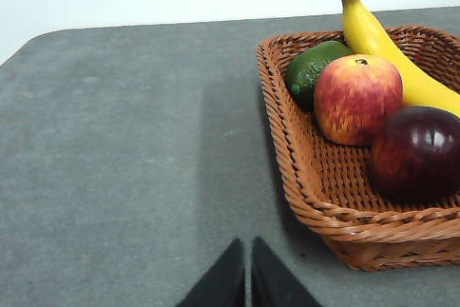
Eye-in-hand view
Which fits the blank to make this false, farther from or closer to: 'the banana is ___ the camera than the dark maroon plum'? closer to
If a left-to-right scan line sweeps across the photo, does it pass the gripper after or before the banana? before
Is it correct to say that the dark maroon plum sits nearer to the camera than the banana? yes
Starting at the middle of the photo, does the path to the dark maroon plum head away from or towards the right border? towards
